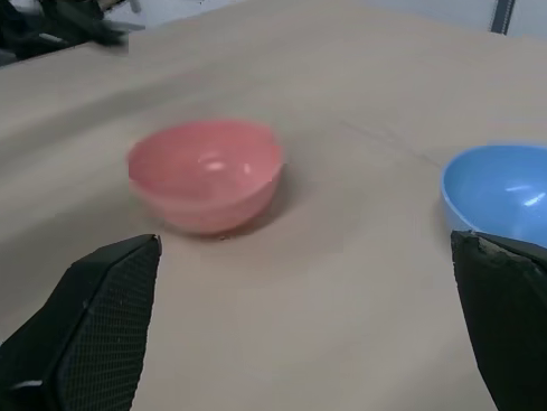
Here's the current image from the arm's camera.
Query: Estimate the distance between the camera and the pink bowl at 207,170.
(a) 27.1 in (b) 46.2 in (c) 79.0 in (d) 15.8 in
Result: d
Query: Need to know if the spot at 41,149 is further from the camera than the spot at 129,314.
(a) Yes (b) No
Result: a
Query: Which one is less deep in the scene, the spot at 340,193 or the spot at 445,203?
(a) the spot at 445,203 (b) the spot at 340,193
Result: a
